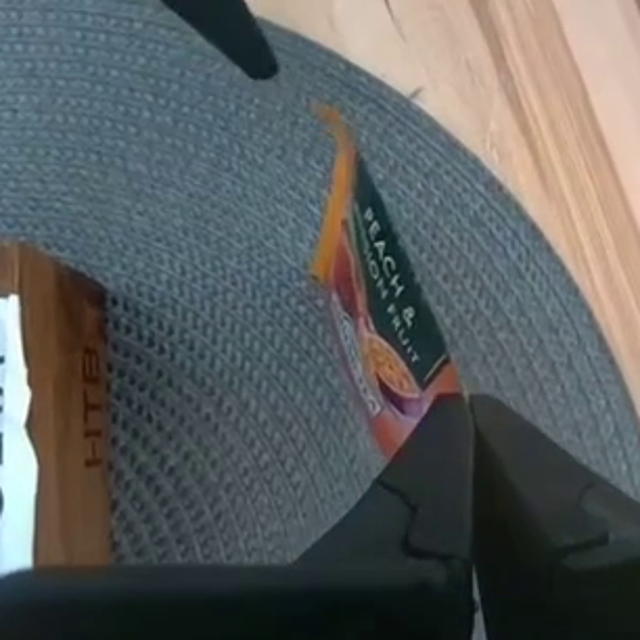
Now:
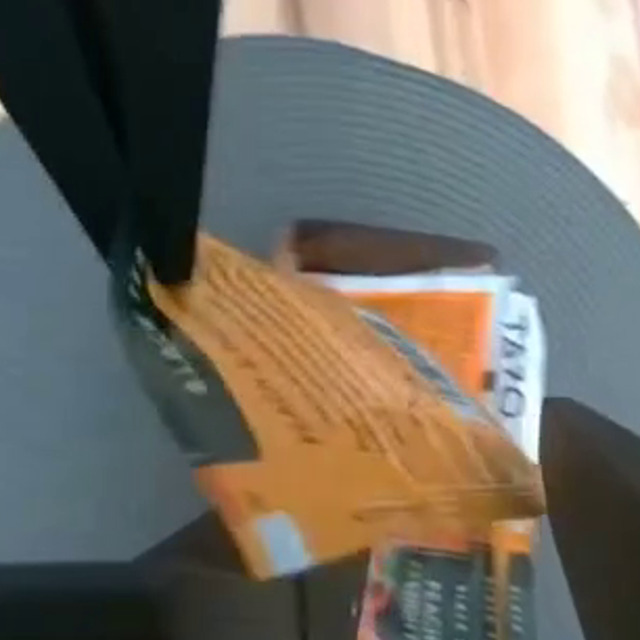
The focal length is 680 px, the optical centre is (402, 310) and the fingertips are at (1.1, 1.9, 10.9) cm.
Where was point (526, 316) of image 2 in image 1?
[5, 337]
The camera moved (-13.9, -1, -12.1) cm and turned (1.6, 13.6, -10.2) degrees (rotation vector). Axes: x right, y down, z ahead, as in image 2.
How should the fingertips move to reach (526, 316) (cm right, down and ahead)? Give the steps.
Same point in image 1: (5, 337)
Lens distortion: small
Without the rotation = (5, 337) rotated by (-1.6, -13.6, 10.2) degrees = (-251, 262)
Disparity in x = -251 - 526 = -777 px
Pixels from centre = -251 - 402 = -653 px
Depth = (focal length * move right - pixels from centre * move ahead) / disparity = (680 * (-13.9) - (-653) * (-12.1)) / (-777) = (-9452 - 7901.3) / (-777) = -17353.3 / (-777) = 22.3 cm
Right of the camera = (x - centre x) * depth / focal length = (526 - 402) * 22.3 / 680 = 4.1 cm
Down from the camera = (y - centre y) * depth / focal length = (316 - 310) * 22.3 / 680 = 0.2 cm
From the fingertips = (right, down, depth) - fingertips = (4.1, 0.2, 22.3) - (1.1, 1.9, 10.9) = (3.0, -1.7, 11.4) cm
Would closing now pinch that exact spot? no
